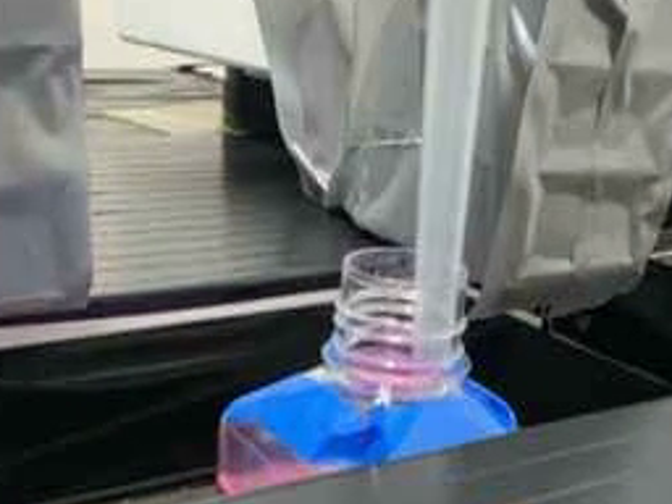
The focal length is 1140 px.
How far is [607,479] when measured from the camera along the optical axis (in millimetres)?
263

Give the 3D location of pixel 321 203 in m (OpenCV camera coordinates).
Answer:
(-0.006, -0.021, 0.515)

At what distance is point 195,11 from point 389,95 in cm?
23.5

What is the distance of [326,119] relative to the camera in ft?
1.680

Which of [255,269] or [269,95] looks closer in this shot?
[255,269]

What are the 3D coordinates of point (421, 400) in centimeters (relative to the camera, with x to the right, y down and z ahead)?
(2.2, 3.9, 29.9)

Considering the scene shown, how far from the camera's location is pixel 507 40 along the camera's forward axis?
0.393 meters

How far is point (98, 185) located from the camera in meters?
0.527

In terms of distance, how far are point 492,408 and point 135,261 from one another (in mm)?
155

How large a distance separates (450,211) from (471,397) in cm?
5.0

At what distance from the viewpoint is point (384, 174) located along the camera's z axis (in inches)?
17.64

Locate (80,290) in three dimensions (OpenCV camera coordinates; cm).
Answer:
(-7.7, 1.2, 35.0)

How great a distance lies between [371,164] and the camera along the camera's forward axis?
45.6cm

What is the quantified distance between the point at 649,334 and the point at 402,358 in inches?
21.27

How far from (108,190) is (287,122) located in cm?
8.4

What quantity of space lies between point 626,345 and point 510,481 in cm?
59.0

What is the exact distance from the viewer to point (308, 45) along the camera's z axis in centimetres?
51.6

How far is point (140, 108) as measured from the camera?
0.747 meters

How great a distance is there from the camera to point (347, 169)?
47.9 cm
